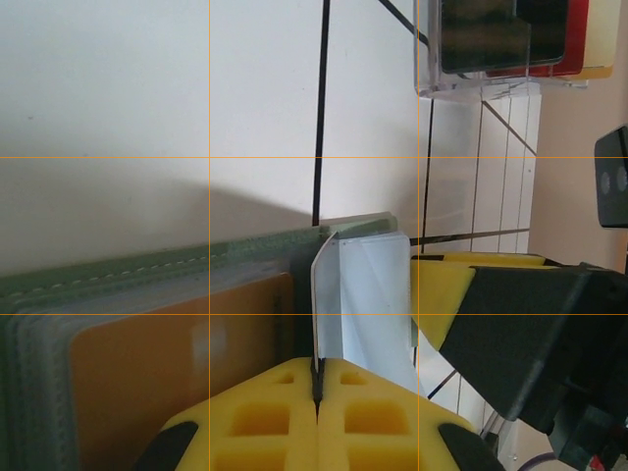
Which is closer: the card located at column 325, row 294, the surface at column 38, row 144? surface at column 38, row 144
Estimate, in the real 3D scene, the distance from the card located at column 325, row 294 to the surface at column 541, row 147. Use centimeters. 55.5
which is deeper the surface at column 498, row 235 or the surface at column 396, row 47 surface at column 498, row 235
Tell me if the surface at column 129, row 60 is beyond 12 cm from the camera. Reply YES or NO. NO
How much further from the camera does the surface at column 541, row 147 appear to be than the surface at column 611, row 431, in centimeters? 42.7
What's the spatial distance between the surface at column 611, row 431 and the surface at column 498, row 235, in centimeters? 26.0
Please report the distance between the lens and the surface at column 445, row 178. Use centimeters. 23.3
